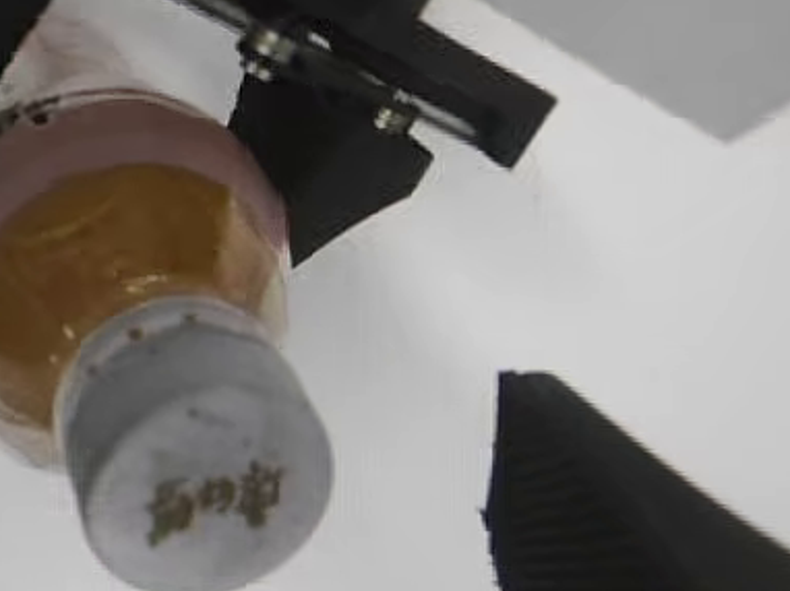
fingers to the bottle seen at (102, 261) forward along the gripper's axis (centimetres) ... 2
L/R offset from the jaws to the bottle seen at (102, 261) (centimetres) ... left by 2
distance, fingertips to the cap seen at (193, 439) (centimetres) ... 2
